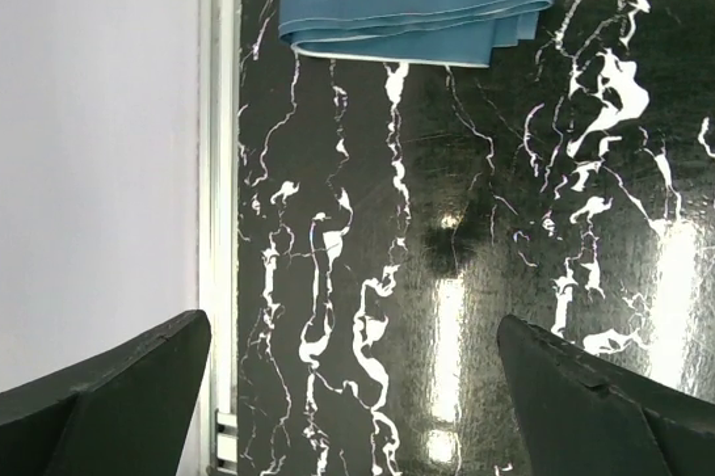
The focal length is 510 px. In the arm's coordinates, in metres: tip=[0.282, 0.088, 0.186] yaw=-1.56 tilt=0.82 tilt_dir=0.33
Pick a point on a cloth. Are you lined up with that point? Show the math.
Cloth: at (434, 0)
Spot straight below the gripper: (448, 261)
Offset right in the image ≈ -0.008 m
Offset up in the image ≈ 0.149 m
Image right, in the arm's axes = (cos(yaw), sin(yaw)) = (cos(-1.56), sin(-1.56)) = (0.011, -1.000)
Image up, in the arm's axes = (-sin(yaw), cos(yaw)) = (1.000, 0.011)
Move = offset right × image right + offset up × image up = -0.008 × (0.011, -1.000) + 0.149 × (1.000, 0.011) = (0.149, 0.010) m
Goal = tip + move = (0.282, 0.088) + (0.149, 0.010) = (0.431, 0.098) m
Length of the move = √(0.149² + 0.010²) = 0.149 m
Lined up (within 0.02 m)? 0.149 ≥ 0.02, so no
